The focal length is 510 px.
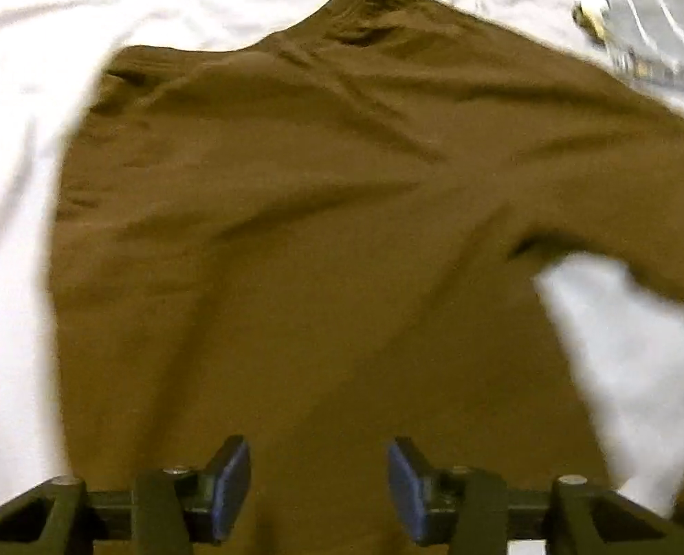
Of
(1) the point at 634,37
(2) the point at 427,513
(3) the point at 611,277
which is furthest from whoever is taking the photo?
(1) the point at 634,37

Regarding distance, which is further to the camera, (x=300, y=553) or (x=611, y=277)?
(x=611, y=277)

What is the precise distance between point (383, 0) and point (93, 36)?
0.288 meters

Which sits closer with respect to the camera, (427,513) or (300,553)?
(427,513)

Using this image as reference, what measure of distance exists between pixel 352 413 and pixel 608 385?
0.517 ft

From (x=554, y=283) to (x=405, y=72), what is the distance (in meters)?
0.196

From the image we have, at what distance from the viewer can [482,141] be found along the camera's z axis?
0.343m

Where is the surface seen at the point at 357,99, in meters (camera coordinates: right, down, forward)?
(0.011, -0.128, 0.352)

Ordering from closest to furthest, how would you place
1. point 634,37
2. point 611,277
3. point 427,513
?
point 427,513
point 611,277
point 634,37

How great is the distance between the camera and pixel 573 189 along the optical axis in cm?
32.5

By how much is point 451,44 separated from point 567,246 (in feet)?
0.692

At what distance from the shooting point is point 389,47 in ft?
1.292

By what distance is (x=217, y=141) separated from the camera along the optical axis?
1.057ft

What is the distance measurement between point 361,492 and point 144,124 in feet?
0.917

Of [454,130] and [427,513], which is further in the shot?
[454,130]

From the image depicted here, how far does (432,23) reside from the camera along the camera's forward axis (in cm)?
42.0

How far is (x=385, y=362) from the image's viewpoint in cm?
25.2

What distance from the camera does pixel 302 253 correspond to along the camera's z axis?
11.08 inches

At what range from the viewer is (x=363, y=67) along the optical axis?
0.374 m

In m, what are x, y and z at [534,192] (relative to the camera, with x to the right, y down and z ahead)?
(0.126, -0.058, 0.317)

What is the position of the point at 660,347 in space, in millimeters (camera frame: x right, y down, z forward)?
(211, 41, 287)

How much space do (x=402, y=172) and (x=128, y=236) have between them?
17.1 cm

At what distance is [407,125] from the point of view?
13.52 inches
